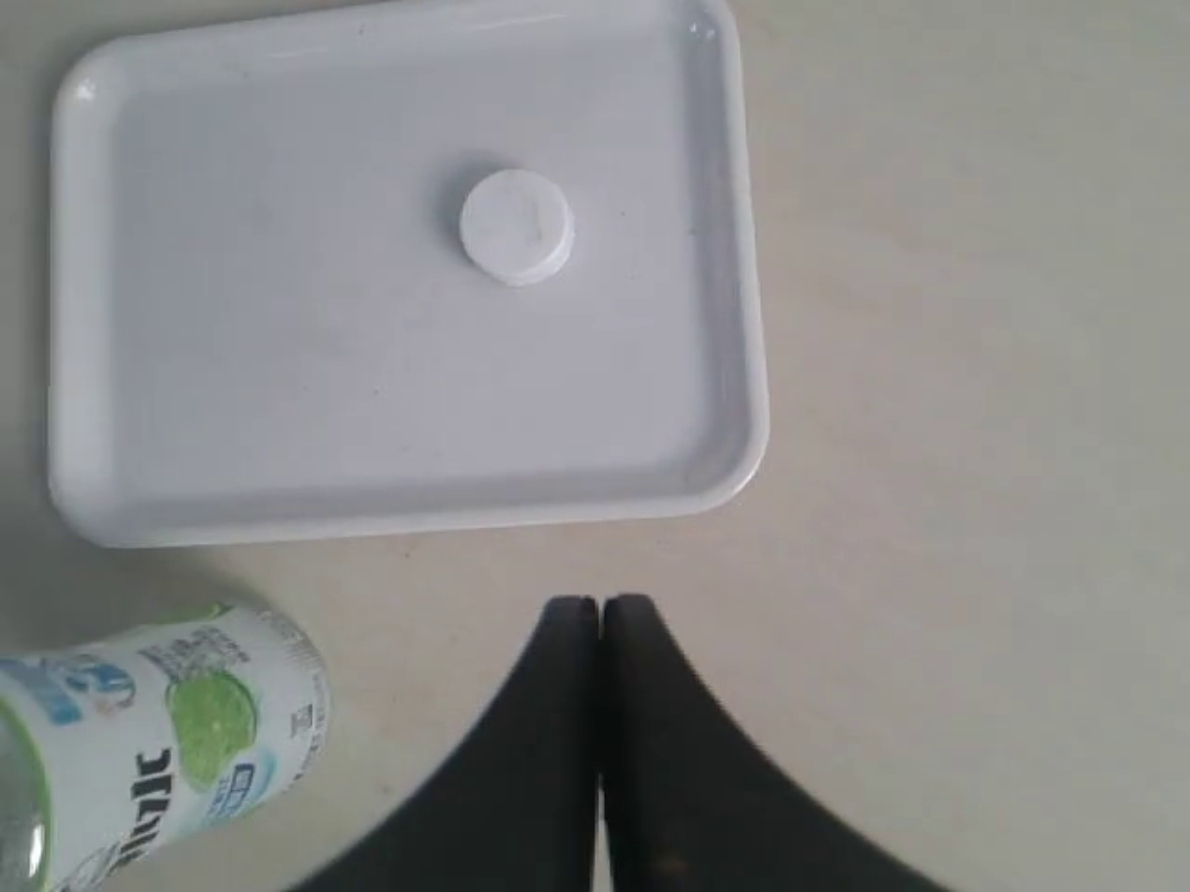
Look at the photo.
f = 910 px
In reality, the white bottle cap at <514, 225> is 42 millimeters wide.
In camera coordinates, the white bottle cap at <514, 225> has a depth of 325 millimeters.
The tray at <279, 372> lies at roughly 344 millimeters from the camera.
